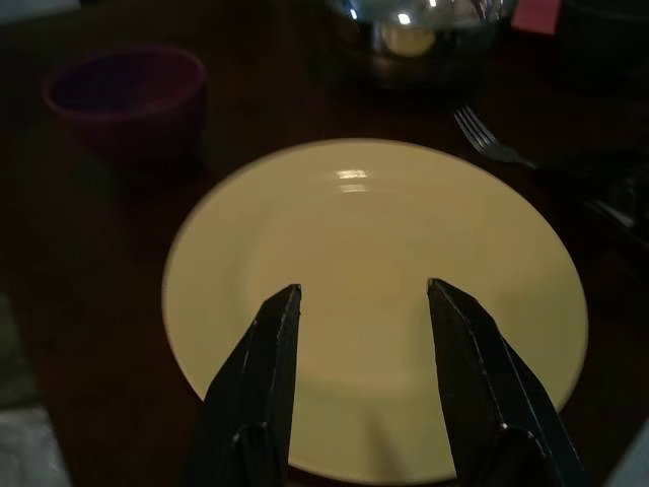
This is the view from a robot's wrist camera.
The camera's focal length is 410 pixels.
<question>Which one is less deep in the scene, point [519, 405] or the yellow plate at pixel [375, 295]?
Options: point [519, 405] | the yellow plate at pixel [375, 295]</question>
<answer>point [519, 405]</answer>
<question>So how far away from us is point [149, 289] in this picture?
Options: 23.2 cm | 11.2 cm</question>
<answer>23.2 cm</answer>
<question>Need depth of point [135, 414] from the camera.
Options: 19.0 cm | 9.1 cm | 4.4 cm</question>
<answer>19.0 cm</answer>
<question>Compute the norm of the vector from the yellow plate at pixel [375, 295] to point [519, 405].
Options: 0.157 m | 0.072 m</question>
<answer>0.157 m</answer>
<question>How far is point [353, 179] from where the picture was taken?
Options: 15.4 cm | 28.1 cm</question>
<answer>28.1 cm</answer>
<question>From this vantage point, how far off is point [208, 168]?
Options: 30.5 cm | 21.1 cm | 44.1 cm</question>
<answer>30.5 cm</answer>
